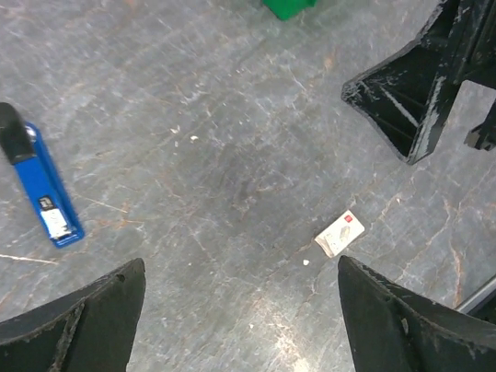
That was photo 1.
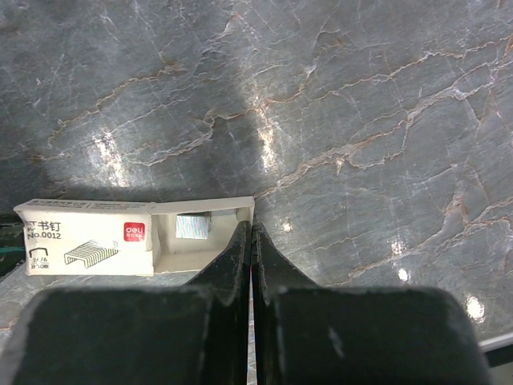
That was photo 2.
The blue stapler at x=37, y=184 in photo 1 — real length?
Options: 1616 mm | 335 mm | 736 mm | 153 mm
153 mm
